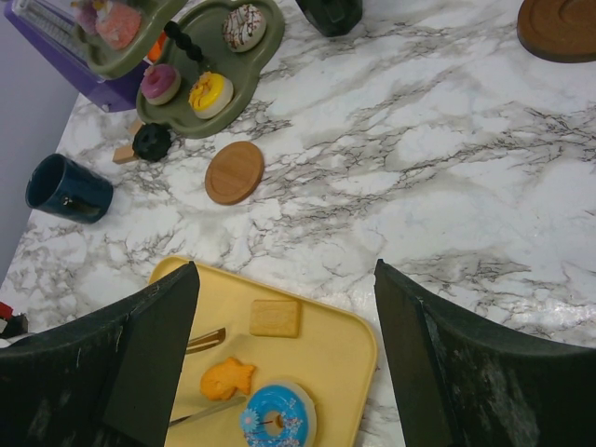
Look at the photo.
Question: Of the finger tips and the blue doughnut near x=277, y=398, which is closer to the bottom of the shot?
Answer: the blue doughnut near x=277, y=398

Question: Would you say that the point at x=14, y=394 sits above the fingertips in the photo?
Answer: no

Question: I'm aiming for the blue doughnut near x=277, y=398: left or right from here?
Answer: left

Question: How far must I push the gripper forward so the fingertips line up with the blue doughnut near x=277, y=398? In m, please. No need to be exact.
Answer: around 0.01 metres

